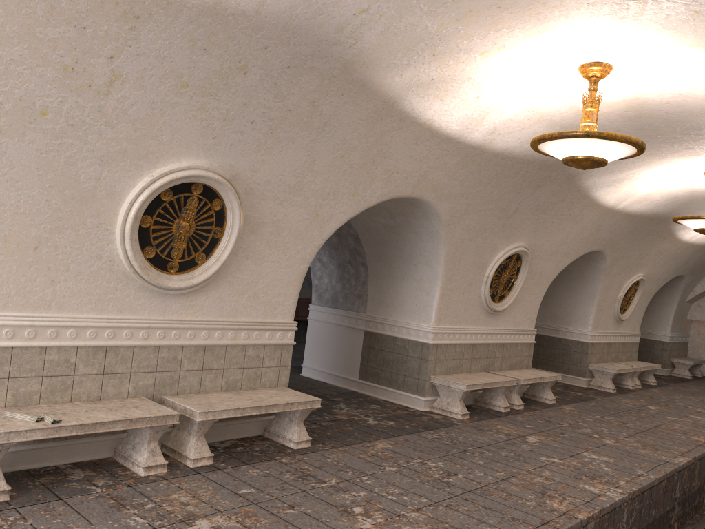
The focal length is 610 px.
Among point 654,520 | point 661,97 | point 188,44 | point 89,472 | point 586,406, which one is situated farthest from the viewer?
point 586,406

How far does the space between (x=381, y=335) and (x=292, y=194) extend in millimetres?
3858

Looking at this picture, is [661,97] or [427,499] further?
[661,97]

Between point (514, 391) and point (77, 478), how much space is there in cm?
698

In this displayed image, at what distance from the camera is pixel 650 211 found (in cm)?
1124

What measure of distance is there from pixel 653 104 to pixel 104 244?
567cm

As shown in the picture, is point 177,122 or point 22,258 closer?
point 22,258

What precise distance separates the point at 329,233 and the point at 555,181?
12.4 feet

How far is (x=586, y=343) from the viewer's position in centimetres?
1328

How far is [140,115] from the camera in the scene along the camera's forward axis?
4739 mm

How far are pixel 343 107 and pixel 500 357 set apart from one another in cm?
615

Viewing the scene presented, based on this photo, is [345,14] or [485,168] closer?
[345,14]

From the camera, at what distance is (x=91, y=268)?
505 cm

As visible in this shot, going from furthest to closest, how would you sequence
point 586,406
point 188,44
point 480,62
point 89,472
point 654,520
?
point 586,406
point 654,520
point 480,62
point 89,472
point 188,44

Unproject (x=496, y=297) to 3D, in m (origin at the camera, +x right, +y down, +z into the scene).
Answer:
(2.35, 0.53, 9.99)

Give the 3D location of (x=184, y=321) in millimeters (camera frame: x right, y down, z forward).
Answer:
(-1593, 537, 5776)

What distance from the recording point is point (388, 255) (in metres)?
9.26

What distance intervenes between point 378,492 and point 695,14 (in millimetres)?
4316

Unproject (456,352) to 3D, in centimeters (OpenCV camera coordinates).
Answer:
(160, 134, 934)

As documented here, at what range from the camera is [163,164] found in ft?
16.8

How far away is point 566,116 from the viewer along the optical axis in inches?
272

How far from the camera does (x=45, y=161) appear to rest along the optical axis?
4514 millimetres

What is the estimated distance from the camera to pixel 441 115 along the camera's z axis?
20.9 ft
